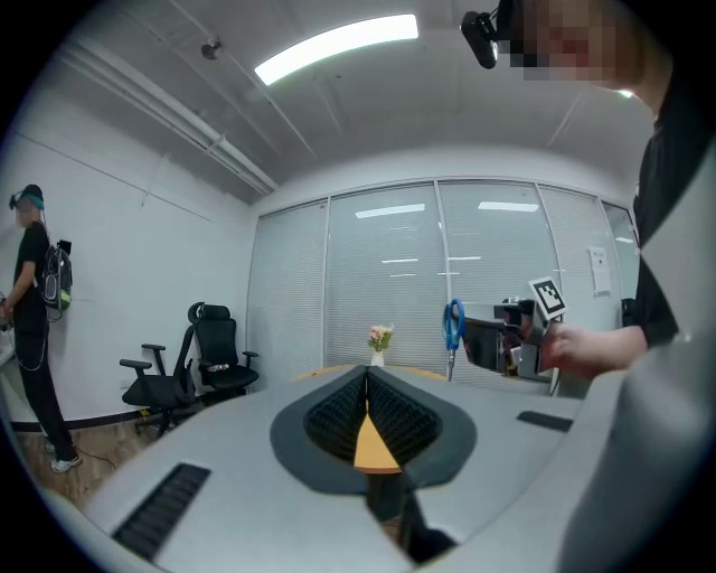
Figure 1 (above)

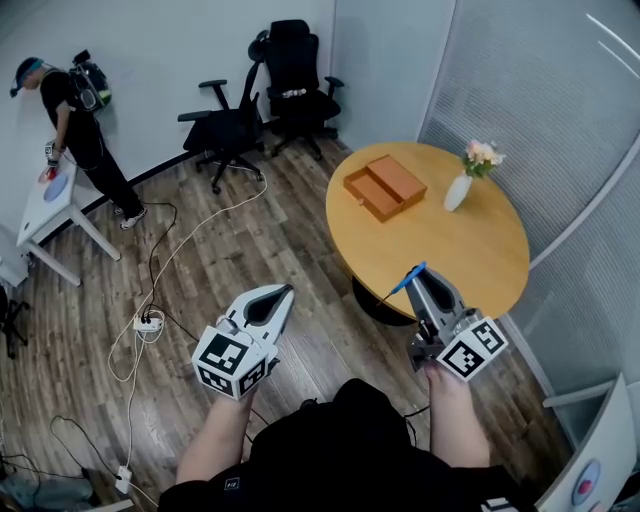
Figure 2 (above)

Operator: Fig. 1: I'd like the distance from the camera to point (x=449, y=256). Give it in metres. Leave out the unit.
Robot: 1.28
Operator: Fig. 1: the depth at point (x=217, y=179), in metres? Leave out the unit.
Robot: 1.56
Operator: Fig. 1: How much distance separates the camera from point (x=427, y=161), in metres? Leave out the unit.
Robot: 1.44
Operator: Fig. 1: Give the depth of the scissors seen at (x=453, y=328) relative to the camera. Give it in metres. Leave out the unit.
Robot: 0.22
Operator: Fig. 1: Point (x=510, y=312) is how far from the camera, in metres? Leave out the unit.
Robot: 0.19
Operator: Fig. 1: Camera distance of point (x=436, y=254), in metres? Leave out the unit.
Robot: 1.32
